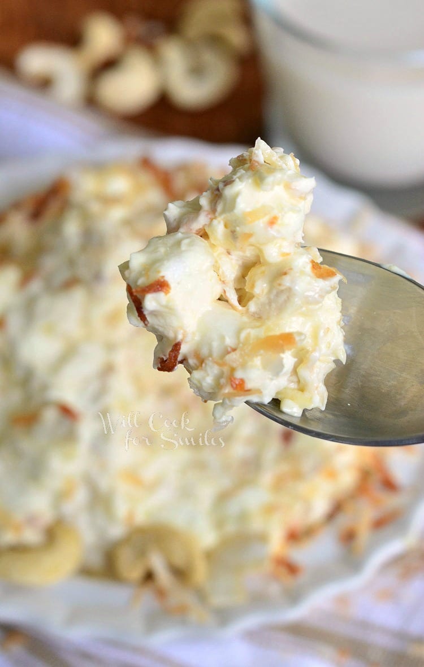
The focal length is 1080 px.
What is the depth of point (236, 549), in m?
0.31
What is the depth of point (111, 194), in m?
0.35
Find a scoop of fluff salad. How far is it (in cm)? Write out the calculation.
Pixel: (242, 288)
Edges: (229, 161), (254, 401)
Apparent size = sqrt((254 - 229)^2 + (401 - 161)^2) = 241 px
Real size ≈ 4.7 cm
Depth = focal length * real size / apparent size = 1080 * 4.7 / 241 = 21.1 cm
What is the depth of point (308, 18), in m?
0.39
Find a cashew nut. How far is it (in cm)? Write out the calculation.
Pixel: (163, 545)
Edges: (110, 552), (205, 557)
Apparent size = sqrt((205 - 110)^2 + (557 - 552)^2) = 95 px
Real size ≈ 2.7 cm
Depth = focal length * real size / apparent size = 1080 * 2.7 / 95 = 30.7 cm
